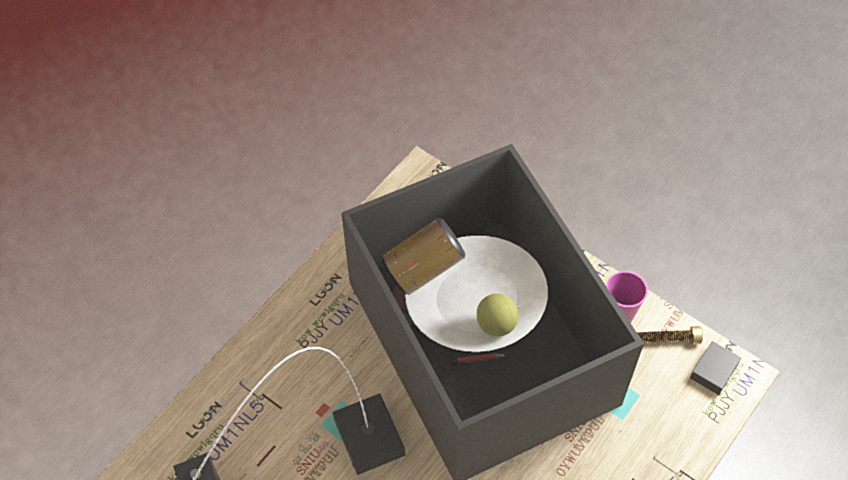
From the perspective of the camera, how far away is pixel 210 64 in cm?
300.9

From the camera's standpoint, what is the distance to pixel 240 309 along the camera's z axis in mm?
2620

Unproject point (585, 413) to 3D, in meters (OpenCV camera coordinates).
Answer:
(0.251, 0.270, 1.769)

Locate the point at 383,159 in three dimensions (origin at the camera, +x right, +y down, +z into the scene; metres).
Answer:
(-0.101, -0.201, 2.844)

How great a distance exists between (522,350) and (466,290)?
6.55 inches

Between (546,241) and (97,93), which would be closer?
(546,241)

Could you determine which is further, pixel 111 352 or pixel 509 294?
pixel 111 352

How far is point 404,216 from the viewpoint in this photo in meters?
1.837

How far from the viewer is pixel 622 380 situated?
1724 millimetres

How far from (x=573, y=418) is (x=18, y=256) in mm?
1534

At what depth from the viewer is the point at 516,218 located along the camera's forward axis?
75.71 inches

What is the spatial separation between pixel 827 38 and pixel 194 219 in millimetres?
1736

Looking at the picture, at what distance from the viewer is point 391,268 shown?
171.3 cm

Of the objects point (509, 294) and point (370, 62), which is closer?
point (509, 294)

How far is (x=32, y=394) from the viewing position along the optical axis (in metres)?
2.508

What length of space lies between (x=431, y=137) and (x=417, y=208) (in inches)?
41.95

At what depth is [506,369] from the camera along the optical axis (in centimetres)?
185.6

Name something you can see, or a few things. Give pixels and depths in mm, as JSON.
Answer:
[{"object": "can", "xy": [423, 256], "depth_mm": 1705}, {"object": "plate", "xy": [471, 284], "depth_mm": 1791}]
